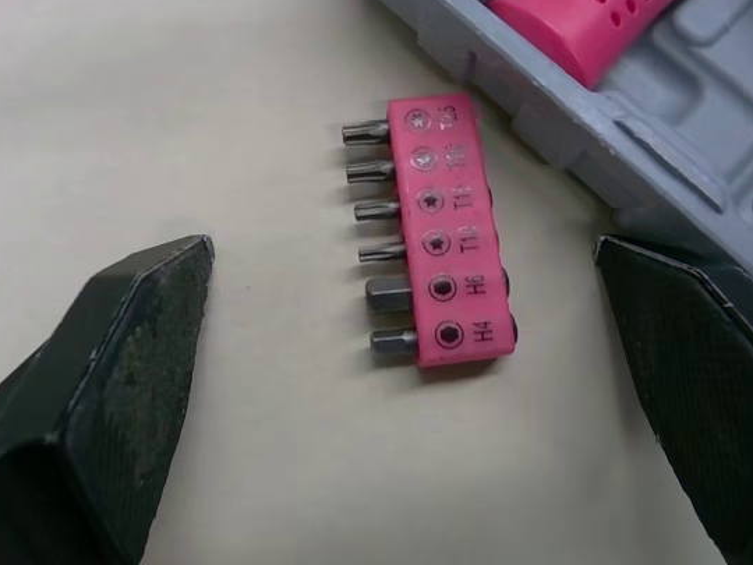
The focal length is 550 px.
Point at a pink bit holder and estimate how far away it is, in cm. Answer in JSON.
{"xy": [456, 286], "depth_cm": 9.1}
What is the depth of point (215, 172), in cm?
11.2
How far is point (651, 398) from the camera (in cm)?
8.2
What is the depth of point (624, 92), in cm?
10.7
